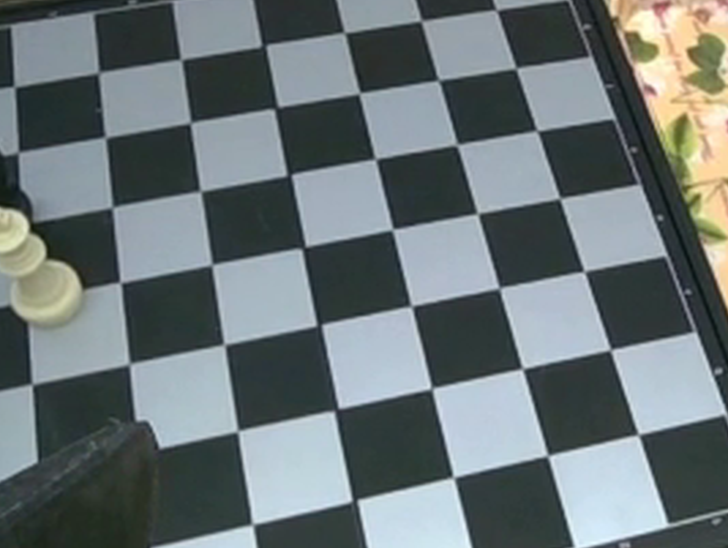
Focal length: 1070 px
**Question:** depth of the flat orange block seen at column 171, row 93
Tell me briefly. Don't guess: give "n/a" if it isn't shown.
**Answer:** n/a

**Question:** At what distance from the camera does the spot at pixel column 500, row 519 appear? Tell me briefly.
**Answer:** 375 millimetres.

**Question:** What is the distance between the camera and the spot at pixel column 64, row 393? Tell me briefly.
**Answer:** 409 millimetres, roughly.

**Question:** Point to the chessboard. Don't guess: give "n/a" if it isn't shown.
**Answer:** column 314, row 246

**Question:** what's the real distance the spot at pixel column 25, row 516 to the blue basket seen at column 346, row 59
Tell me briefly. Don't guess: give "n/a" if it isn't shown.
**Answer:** n/a

